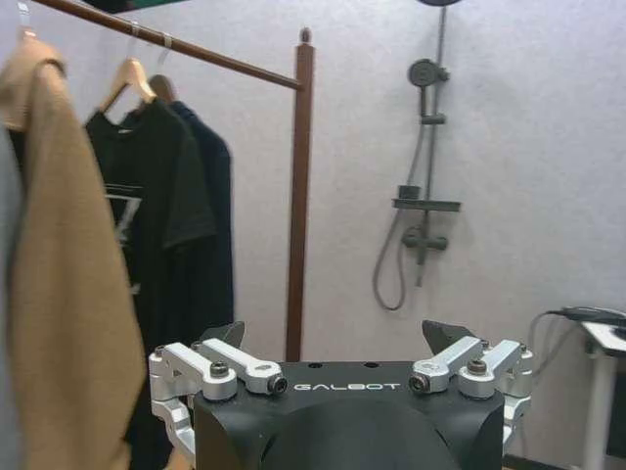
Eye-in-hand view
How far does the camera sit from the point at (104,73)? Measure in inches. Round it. 95 in
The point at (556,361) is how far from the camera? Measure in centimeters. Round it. 156 cm
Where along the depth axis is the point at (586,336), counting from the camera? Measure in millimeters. 1466 mm
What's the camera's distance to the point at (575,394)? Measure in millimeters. 1532 mm
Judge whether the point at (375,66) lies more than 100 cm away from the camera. Yes
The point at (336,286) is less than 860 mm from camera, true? No
